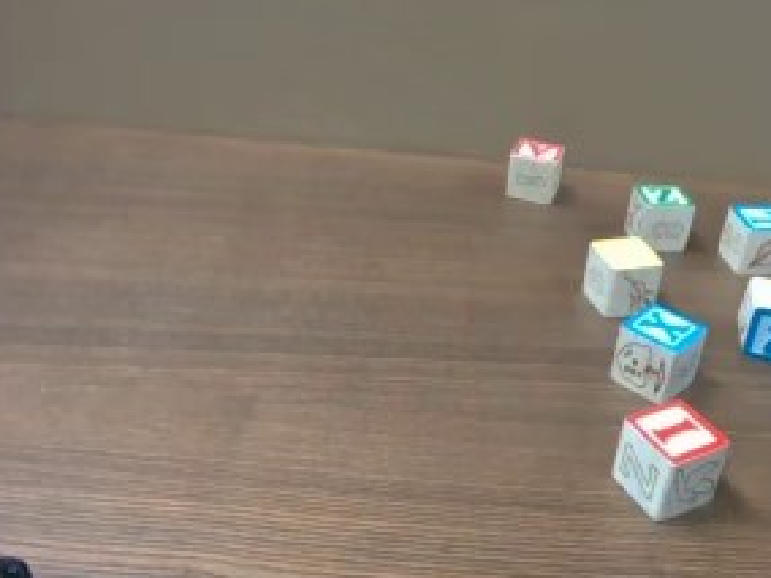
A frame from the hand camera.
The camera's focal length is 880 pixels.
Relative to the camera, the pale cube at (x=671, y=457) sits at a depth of 0.324 metres.
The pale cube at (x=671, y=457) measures 0.046 metres across.
